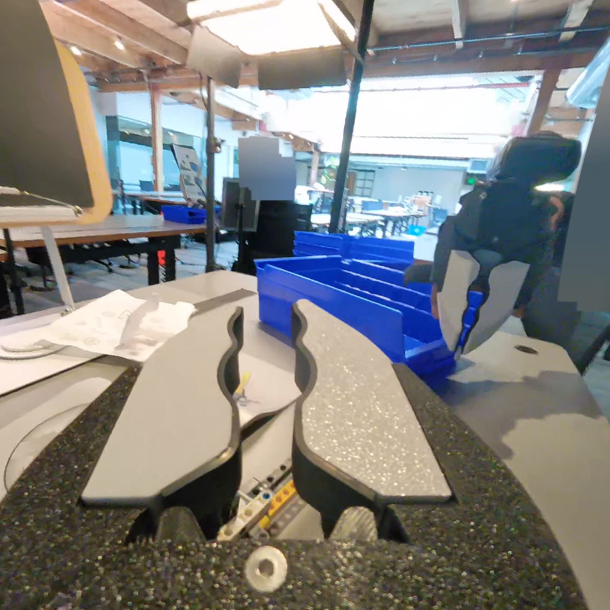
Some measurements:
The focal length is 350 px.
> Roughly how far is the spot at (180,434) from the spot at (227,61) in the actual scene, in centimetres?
about 95.6 centimetres
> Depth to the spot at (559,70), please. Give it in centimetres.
about 529.2 centimetres
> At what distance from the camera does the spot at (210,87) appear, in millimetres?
about 811 millimetres
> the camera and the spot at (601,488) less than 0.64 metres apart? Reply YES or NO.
YES
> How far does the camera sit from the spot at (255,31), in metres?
about 0.739 metres
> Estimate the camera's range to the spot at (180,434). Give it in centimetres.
about 7.0 centimetres
